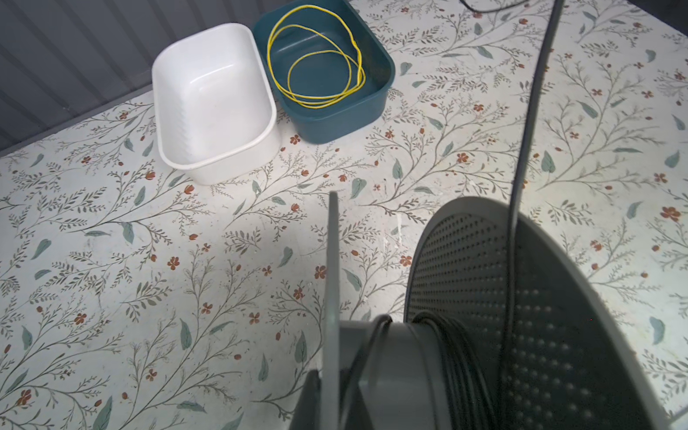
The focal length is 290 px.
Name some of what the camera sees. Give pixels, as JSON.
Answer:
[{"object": "cable", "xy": [536, 91]}]

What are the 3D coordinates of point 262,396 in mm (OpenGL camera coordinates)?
(-88, -182, -310)

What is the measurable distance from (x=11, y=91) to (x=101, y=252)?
12.87 inches

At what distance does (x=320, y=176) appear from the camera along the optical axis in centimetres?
42.0

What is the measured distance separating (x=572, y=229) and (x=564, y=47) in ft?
0.990

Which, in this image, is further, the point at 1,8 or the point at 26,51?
the point at 26,51

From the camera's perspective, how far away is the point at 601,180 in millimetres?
391

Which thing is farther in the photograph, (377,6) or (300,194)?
(377,6)

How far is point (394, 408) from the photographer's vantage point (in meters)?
0.103

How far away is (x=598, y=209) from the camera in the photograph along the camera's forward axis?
0.375 metres

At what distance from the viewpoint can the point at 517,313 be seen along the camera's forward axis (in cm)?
10.1

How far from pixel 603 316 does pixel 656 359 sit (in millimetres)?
358

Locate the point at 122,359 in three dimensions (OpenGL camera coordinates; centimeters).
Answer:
(-26.2, -15.9, -33.1)

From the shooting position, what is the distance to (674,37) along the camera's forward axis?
481mm

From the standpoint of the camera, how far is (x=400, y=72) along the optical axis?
0.493m

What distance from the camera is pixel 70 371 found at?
0.329 m

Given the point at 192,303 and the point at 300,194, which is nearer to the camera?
the point at 192,303

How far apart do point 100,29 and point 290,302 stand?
51.4 centimetres
